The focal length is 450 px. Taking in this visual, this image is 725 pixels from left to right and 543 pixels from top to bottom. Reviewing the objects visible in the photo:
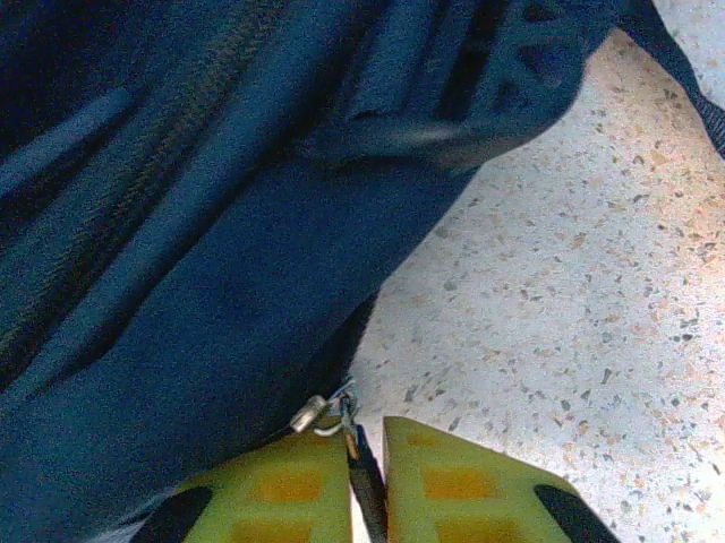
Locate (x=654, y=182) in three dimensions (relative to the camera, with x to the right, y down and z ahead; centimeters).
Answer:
(9.3, -3.0, 14.1)

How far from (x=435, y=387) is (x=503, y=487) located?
73 millimetres

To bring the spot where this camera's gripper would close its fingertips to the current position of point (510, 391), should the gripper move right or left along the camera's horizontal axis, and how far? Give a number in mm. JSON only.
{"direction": "right", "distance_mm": 44}

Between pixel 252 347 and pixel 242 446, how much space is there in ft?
0.064

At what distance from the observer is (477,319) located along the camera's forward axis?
0.457ft

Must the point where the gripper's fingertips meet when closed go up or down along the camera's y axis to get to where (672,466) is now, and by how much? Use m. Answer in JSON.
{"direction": "down", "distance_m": 0.023}

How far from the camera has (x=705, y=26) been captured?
145 mm

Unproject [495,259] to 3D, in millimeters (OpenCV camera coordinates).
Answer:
(42, -5, 141)

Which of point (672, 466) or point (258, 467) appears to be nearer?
point (258, 467)

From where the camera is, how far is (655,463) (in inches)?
5.23

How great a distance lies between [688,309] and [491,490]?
4.32 inches

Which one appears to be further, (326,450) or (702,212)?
(702,212)

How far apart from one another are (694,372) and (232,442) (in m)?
0.139

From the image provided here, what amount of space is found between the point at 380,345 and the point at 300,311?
0.257ft

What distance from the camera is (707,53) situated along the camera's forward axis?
0.474ft

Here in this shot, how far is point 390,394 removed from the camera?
0.454 feet

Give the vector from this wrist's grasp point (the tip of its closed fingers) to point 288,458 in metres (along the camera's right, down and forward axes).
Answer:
(-0.014, -0.005, -0.021)

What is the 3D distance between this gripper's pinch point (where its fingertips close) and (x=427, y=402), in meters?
0.048

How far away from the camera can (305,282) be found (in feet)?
0.213

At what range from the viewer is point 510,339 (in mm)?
138

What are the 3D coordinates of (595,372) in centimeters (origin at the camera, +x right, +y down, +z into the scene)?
(7.1, 3.0, 13.6)

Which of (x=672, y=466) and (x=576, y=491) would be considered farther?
(x=672, y=466)

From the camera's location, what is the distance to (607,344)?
137 mm

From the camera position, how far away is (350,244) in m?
0.066

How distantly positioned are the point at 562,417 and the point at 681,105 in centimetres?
10.8
